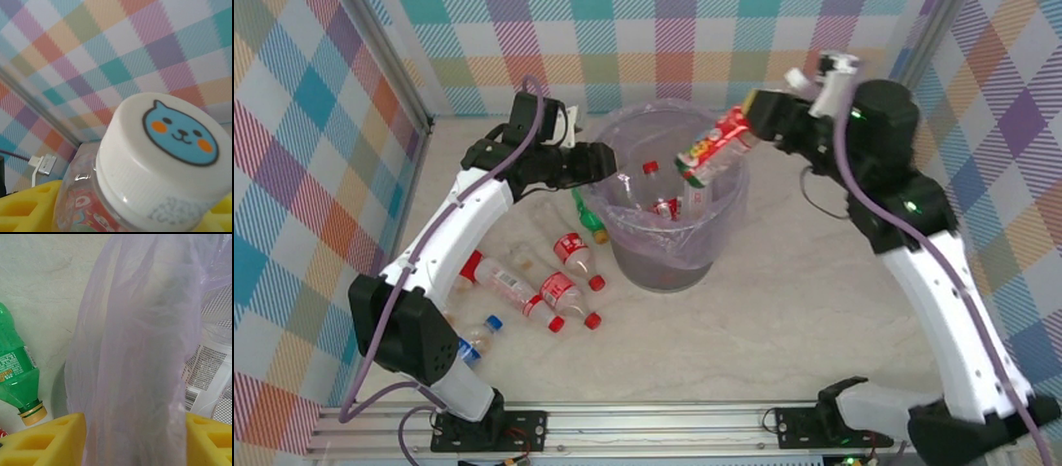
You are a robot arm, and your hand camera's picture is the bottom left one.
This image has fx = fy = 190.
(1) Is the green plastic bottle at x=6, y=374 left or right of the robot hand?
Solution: Left
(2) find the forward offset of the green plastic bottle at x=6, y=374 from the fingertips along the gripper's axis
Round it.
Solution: 0.12 m
